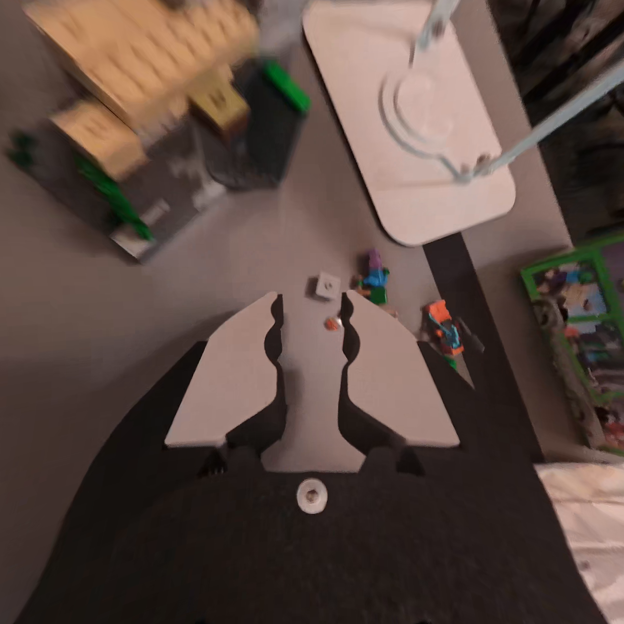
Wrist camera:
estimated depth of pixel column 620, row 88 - 1624 mm
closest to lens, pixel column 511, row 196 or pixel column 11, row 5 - pixel column 11, row 5
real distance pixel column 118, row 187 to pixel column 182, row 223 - 63 mm
